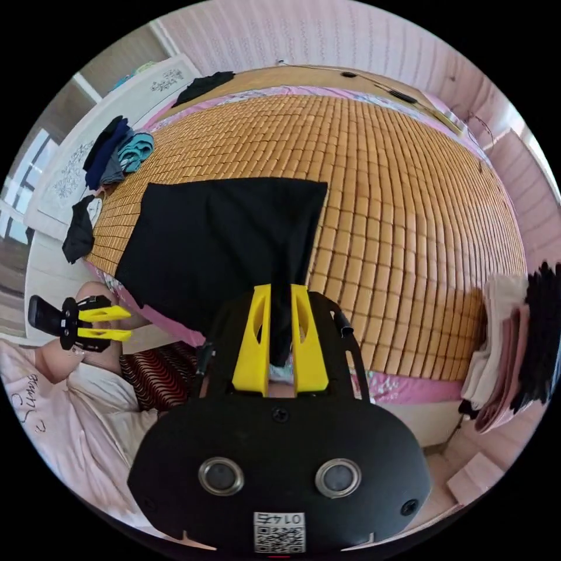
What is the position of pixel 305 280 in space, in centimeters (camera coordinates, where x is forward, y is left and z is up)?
(25.3, -3.7, 0.8)

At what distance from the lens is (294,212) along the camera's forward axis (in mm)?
255

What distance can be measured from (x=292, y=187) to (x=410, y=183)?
0.276 metres

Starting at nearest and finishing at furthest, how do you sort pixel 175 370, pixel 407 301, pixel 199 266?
pixel 407 301 → pixel 199 266 → pixel 175 370

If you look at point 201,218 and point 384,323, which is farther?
point 201,218

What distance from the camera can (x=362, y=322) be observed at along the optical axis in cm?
23.1

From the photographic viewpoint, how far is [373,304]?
0.232 m

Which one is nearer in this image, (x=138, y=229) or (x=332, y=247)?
(x=332, y=247)

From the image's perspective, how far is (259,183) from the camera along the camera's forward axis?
11.16 inches

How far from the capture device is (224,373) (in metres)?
0.060

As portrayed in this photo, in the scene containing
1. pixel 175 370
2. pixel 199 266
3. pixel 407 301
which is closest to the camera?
pixel 407 301

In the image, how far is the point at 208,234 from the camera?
0.950 feet

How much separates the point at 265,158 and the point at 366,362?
46.9cm

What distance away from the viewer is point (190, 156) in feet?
1.252

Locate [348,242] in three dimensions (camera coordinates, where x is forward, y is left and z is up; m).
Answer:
(0.254, -0.111, 0.072)

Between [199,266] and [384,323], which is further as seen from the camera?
[199,266]

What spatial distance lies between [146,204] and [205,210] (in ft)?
0.752

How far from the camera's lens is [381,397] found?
21.4 centimetres

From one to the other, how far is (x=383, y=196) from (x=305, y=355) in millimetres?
338

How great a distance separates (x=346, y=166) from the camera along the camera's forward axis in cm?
28.6

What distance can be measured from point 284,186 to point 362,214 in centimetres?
14.9

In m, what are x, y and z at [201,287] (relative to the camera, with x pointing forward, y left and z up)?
(0.273, 0.143, -0.002)

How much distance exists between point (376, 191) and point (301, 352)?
1.113 ft
